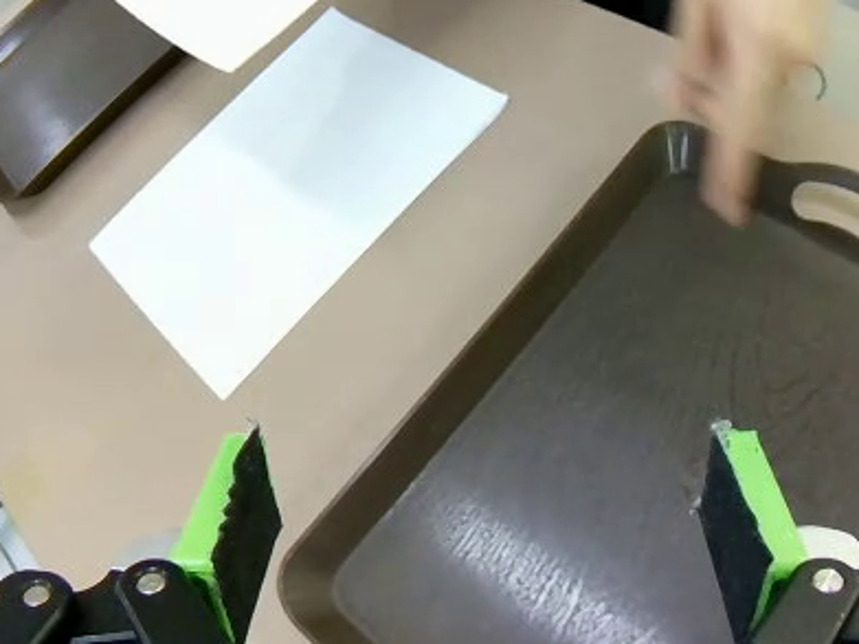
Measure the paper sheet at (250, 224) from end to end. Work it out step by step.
Actual size ≈ 29.4 cm
Edge pixels: (155, 321), (420, 55)
Size in pixels = √((420 - 155)² + (321 - 55)²) = 375 px
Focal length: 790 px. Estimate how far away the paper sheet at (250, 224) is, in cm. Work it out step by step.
Distance from the camera = focal length · actual size / size in pixels = 790 · 29.4 / 375 = 61.9 cm
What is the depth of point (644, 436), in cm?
42.2
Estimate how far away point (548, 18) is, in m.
0.629
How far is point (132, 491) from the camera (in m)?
0.471
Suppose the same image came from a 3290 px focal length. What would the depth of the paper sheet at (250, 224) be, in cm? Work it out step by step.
Distance from the camera = focal length · actual size / size in pixels = 3290 · 29.4 / 375 = 257.9 cm
